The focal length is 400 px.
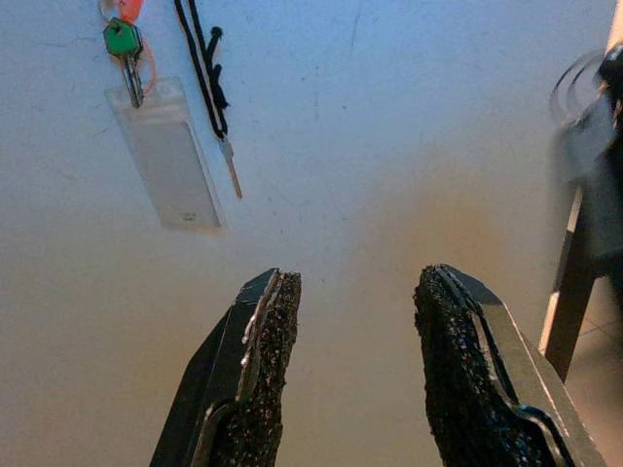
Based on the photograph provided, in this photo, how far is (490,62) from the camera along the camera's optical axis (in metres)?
0.281

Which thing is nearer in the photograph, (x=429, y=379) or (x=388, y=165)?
(x=429, y=379)

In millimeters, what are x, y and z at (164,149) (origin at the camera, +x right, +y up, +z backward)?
(-107, 60, -282)

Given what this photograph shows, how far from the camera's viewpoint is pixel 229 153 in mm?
290

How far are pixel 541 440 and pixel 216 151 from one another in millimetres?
267

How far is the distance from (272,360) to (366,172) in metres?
0.245

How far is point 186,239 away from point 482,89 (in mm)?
250

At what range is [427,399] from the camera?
3.73 inches

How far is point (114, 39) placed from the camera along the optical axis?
9.74 inches

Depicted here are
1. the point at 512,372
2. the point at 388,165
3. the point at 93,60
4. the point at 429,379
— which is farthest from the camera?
the point at 388,165

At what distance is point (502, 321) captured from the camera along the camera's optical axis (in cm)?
7.7

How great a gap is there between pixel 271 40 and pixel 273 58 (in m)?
0.011

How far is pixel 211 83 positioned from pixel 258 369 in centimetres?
23.7

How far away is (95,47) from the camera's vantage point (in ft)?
0.814

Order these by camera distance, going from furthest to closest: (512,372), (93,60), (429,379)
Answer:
(93,60) > (429,379) > (512,372)

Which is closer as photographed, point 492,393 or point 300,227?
point 492,393

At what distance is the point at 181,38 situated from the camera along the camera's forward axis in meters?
0.254

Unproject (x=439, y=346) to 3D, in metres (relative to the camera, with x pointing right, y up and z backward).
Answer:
(0.028, -0.025, -0.088)

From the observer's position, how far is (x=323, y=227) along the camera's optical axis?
1.073 feet

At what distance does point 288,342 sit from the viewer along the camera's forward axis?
9.8 centimetres

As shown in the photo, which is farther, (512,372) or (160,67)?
(160,67)

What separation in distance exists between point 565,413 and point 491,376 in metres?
0.012

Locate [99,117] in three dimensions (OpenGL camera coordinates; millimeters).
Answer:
(-146, 79, -267)
